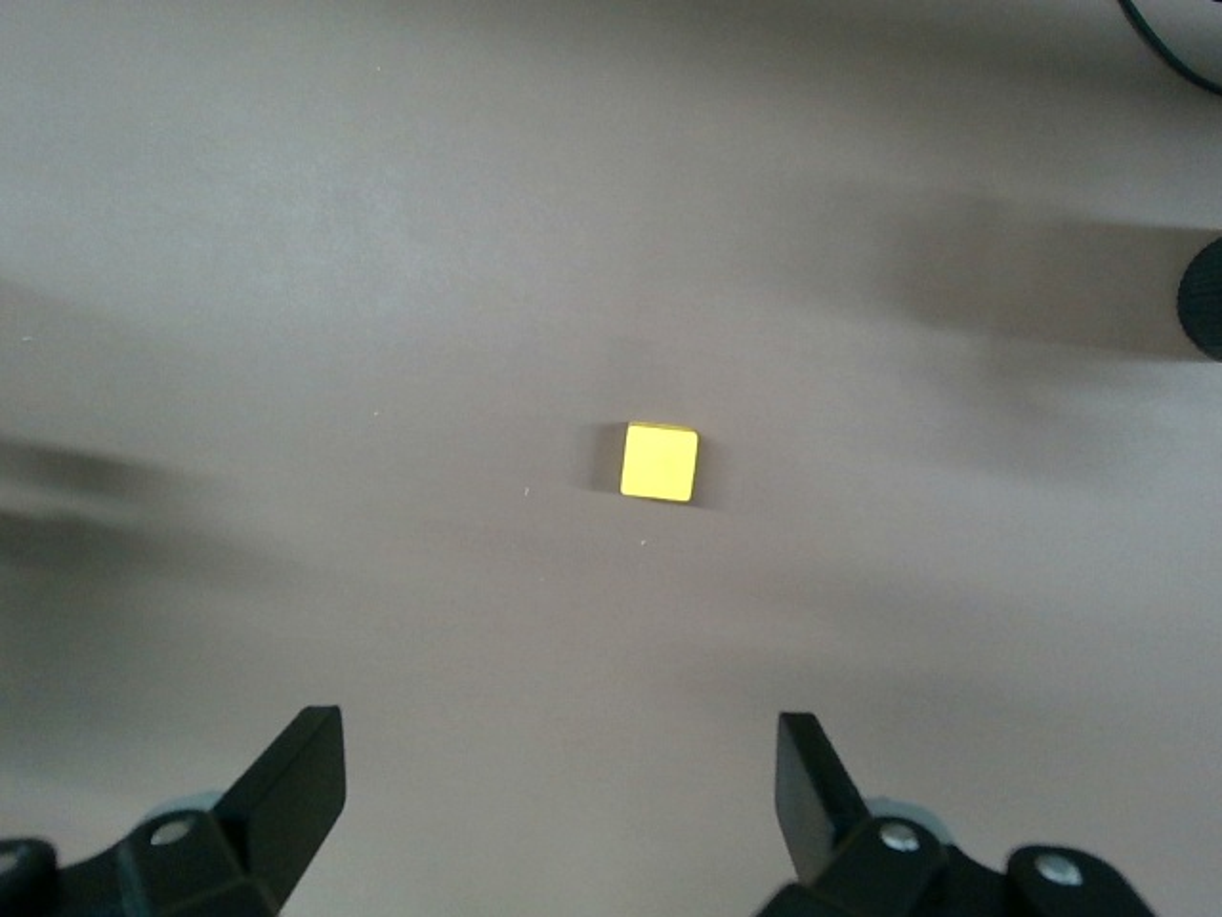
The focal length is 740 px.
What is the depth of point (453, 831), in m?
0.608
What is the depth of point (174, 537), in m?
0.583
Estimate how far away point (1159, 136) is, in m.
0.532
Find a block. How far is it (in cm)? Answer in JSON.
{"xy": [659, 449], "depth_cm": 51.6}
